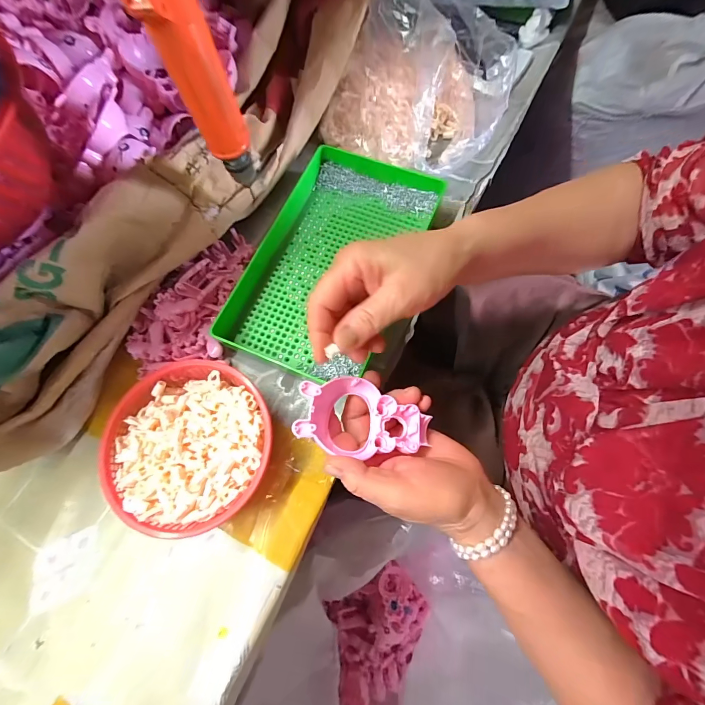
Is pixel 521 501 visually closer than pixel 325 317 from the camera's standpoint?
No

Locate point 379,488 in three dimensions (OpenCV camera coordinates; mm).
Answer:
(18, 88, 226)

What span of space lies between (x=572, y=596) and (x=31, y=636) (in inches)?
16.83

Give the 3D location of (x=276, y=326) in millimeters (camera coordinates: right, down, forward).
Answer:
(-76, -25, 355)

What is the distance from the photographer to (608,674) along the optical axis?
0.729 ft

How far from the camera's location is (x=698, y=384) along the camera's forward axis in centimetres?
19.7

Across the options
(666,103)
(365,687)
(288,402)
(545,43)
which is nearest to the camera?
(288,402)

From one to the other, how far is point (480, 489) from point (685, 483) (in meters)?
0.111

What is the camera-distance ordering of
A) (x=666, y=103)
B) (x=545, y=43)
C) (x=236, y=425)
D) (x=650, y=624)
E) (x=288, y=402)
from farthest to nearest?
(x=666, y=103) > (x=545, y=43) > (x=288, y=402) > (x=236, y=425) > (x=650, y=624)

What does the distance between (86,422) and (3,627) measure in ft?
0.564

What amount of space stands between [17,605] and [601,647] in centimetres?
45.3

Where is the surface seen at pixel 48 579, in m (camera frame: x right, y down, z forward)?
(-0.260, 0.195, 0.305)

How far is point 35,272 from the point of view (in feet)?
0.956

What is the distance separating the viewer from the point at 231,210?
1.196 ft

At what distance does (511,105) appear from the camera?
1.406ft

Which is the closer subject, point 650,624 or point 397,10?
point 650,624

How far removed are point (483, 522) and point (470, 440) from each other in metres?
0.167

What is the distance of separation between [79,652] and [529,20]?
80.6 centimetres

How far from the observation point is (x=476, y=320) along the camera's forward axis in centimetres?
43.8

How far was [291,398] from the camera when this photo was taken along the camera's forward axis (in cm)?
33.7

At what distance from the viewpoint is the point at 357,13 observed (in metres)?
0.392

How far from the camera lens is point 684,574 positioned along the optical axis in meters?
0.164
